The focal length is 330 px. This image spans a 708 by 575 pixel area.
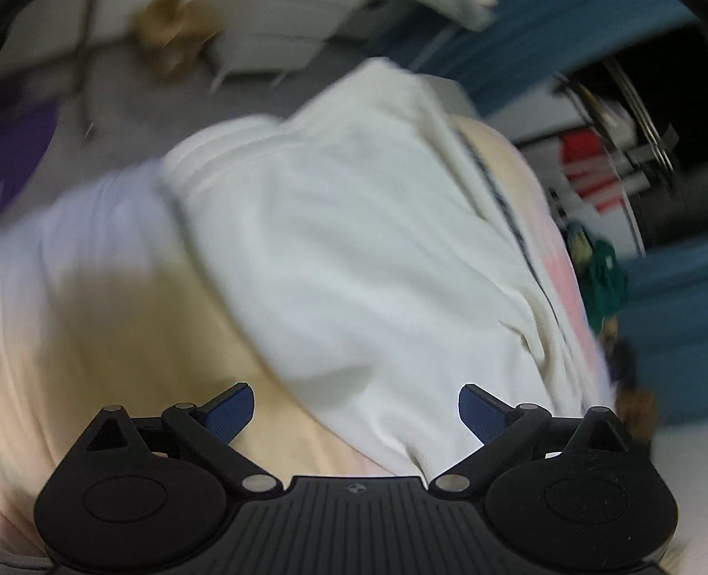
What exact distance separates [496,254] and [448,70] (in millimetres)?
1781

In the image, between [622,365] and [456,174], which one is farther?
[622,365]

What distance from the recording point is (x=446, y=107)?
42.50 inches

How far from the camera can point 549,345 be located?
1.373 feet

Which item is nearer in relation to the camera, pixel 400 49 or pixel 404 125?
pixel 404 125

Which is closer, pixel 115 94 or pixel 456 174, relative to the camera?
pixel 456 174

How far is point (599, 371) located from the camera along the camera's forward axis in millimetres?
682

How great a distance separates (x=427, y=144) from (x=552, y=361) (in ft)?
1.13

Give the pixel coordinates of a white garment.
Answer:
[354,247]

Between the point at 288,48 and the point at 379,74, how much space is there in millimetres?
928

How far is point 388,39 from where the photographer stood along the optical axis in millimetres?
1543

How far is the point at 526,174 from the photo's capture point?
1.902 ft

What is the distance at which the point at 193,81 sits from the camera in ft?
2.98

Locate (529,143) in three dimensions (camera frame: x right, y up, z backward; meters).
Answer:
(0.637, 0.608, -0.983)

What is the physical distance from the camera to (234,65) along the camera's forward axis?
2.773 feet

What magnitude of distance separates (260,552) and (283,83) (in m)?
1.54

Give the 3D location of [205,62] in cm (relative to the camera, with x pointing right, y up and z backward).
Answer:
(-60.1, 98.4, -94.4)

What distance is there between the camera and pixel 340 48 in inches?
58.22
